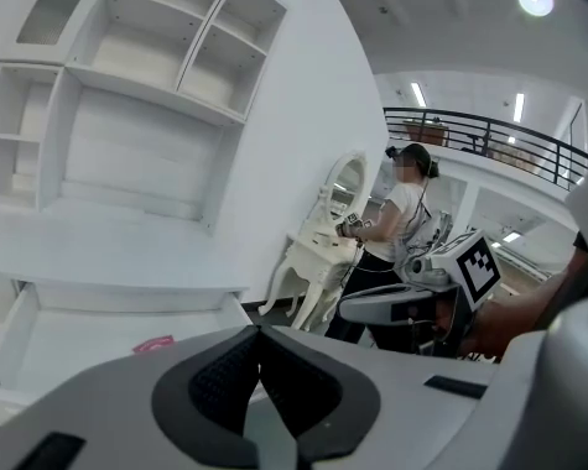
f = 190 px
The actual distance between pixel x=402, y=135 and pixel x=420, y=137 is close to 70 cm.
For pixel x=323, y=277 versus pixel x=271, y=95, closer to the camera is pixel x=271, y=95.
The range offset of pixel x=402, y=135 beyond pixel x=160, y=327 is 379 cm.
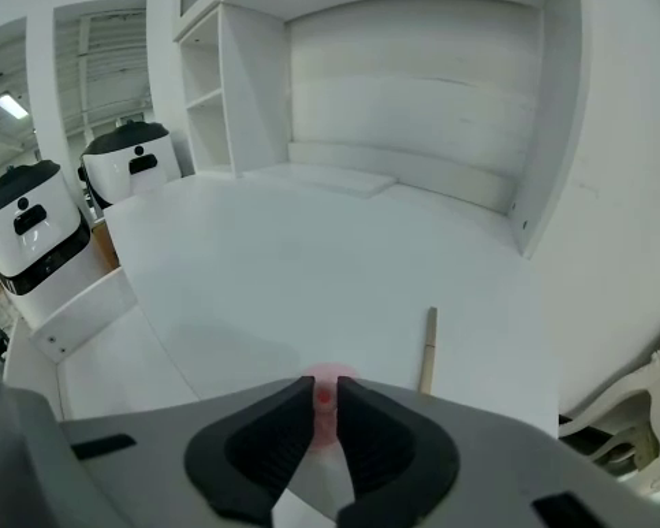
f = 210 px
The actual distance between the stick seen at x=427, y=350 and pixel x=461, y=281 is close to 11 cm.
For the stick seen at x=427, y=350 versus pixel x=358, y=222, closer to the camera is the stick seen at x=427, y=350.
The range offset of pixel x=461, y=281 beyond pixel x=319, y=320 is 4 cm.
